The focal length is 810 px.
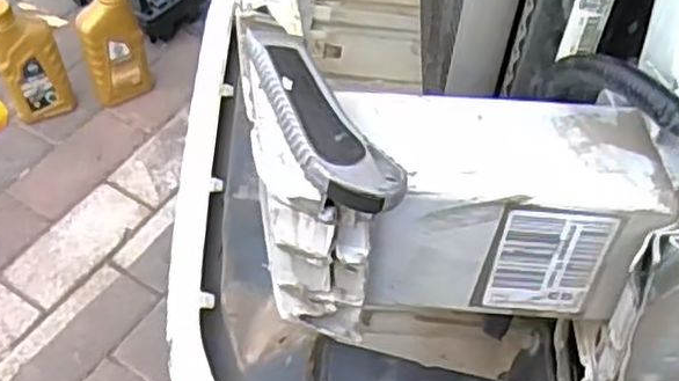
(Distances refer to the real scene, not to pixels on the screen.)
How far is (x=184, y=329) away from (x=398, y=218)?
13.57 inches

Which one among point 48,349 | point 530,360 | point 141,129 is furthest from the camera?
point 141,129

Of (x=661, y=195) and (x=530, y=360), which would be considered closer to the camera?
(x=661, y=195)

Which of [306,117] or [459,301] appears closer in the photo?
[306,117]

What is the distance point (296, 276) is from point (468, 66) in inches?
7.05

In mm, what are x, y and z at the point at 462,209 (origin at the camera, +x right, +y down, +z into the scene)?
(55, 8, 364)

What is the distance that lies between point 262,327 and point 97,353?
18.13 inches

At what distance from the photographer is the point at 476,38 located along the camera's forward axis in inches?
18.82

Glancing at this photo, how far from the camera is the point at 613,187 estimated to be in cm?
35.8

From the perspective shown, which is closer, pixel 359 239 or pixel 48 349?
pixel 359 239

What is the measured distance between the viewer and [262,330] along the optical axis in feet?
1.92

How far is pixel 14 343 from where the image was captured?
3.209ft

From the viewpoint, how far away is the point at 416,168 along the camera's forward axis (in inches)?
14.15

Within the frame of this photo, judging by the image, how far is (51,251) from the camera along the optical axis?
1.06 m

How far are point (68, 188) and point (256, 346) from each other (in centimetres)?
64.8

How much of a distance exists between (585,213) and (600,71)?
62 mm

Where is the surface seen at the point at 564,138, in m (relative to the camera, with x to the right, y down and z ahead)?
(0.104, -0.024, 0.380)

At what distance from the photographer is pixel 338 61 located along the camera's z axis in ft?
3.09

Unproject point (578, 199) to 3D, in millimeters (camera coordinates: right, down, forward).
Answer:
(105, 4, 358)

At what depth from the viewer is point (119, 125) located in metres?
1.20

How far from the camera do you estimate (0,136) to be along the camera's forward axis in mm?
1186

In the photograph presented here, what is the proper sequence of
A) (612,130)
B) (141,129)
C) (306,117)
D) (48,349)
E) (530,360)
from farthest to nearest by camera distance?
(141,129) > (48,349) > (530,360) > (612,130) > (306,117)

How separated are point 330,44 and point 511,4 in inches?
19.89
